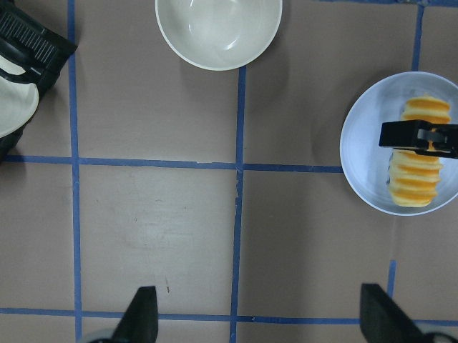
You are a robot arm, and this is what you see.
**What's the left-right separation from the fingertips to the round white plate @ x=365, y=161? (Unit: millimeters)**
181 millimeters to the right

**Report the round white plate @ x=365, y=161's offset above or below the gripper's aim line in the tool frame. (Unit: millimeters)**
37 millimeters up

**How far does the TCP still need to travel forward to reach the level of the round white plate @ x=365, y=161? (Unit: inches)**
about 13.1 inches

